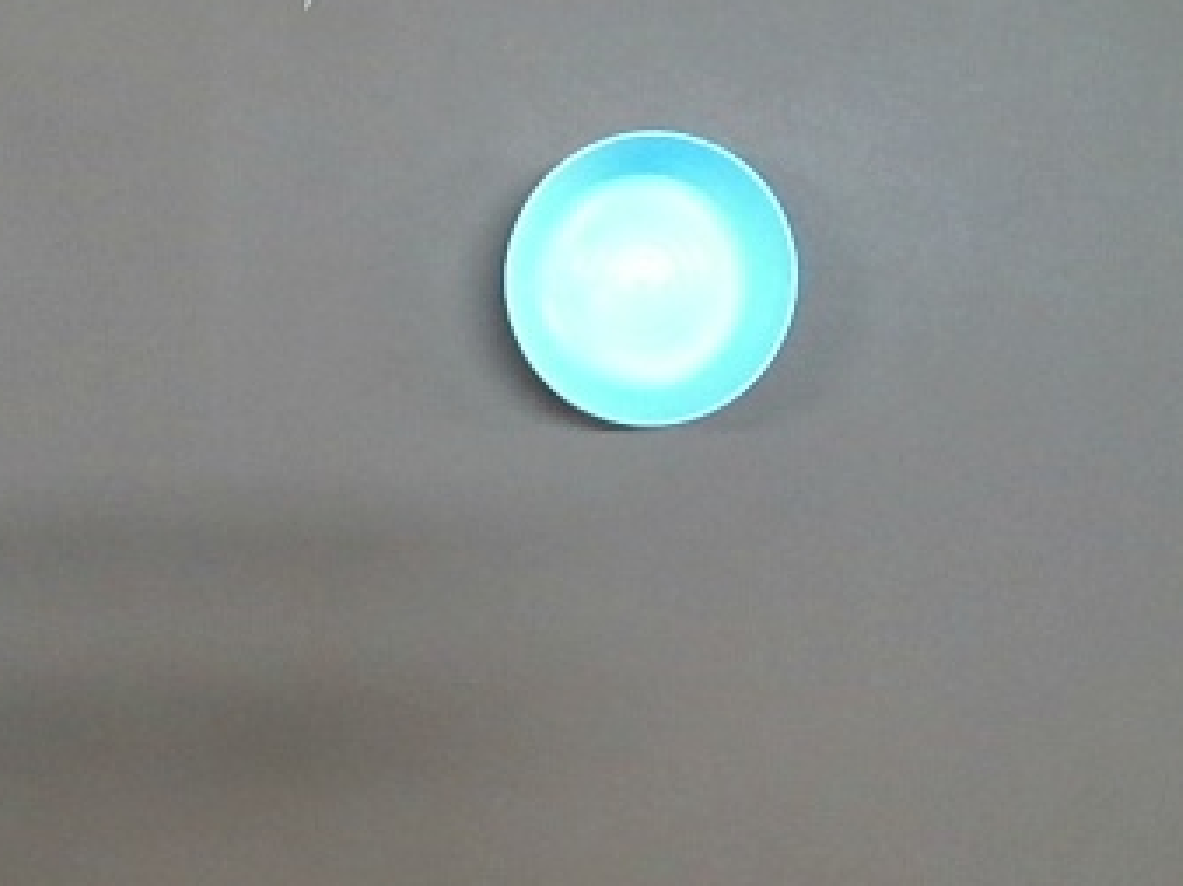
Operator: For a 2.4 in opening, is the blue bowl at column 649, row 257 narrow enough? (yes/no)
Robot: no
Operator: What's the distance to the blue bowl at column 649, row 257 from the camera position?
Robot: The distance between the lens and the blue bowl at column 649, row 257 is 23.2 in.
